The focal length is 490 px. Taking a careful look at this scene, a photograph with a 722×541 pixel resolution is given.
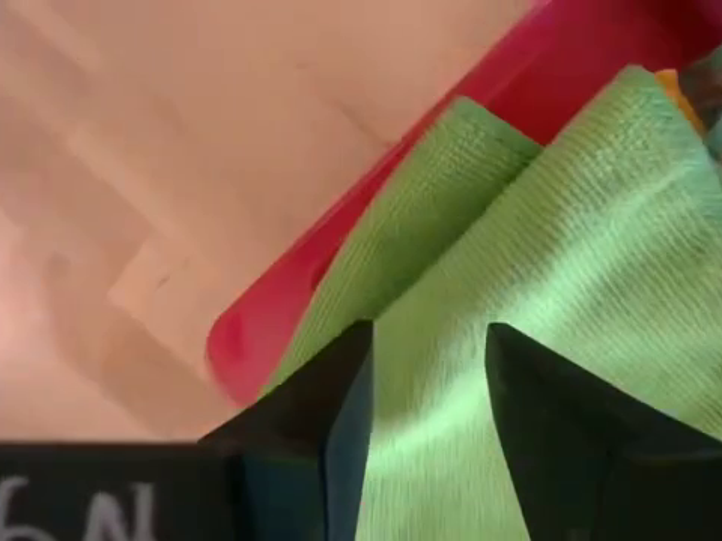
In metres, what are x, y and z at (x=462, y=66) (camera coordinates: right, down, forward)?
(0.037, -0.074, 0.175)

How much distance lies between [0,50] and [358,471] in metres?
0.233

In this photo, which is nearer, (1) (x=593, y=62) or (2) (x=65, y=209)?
(1) (x=593, y=62)

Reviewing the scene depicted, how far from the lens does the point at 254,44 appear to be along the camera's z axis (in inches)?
7.44

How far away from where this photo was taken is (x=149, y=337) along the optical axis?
0.241 meters

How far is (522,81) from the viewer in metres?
0.169

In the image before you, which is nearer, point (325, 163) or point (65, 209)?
point (325, 163)

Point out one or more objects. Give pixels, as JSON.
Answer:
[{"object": "bright green towel", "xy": [615, 257]}]

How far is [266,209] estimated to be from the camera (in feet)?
0.682

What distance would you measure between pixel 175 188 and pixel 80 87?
0.056m

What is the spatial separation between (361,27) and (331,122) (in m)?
0.036

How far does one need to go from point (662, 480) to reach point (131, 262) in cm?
22.8

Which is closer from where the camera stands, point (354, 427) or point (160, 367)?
point (354, 427)

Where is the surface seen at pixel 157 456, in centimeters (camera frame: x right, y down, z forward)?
(-1.5, 1.3, 3.6)

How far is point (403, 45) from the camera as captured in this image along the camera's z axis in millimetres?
177

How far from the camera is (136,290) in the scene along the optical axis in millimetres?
234

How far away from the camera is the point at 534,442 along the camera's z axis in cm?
7.9

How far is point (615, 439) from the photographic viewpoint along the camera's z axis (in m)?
0.059
